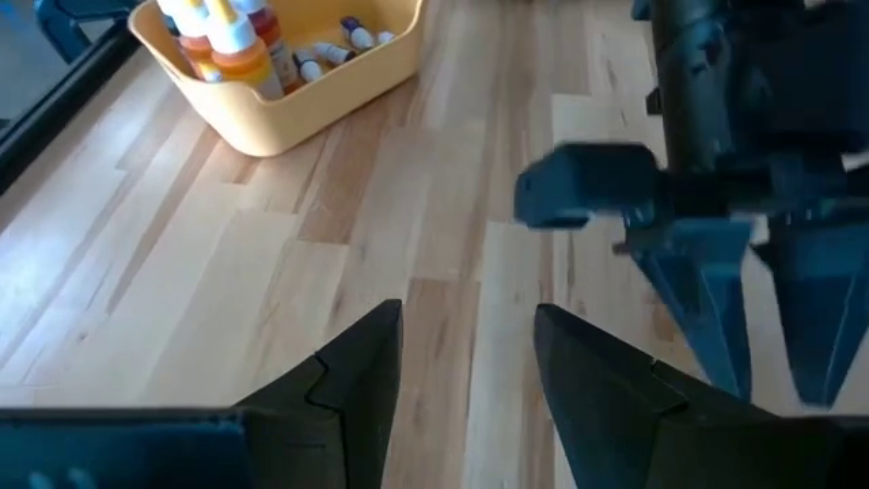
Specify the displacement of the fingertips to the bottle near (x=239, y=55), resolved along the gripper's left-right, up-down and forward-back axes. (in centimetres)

13.8 left; 7.6 up; 20.8 forward

